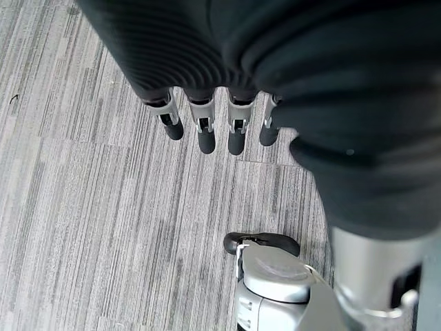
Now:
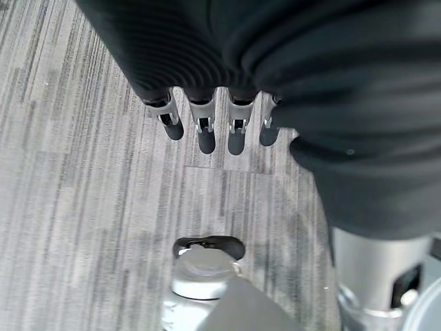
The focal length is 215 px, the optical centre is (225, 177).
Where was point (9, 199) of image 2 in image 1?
[81, 188]
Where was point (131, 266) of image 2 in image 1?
[184, 256]
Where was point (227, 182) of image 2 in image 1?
[280, 177]
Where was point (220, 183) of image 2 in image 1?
[273, 179]
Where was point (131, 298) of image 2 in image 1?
[185, 286]
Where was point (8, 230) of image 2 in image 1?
[80, 215]
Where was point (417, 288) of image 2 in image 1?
on the gripper
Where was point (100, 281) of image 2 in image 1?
[156, 267]
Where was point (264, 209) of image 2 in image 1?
[321, 207]
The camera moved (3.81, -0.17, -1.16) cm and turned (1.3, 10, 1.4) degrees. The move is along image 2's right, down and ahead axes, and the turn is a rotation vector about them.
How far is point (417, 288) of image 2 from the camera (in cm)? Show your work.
Same point in image 1: it moves with the camera, so can't triangulate
Estimated depth ≈ 8.2 cm
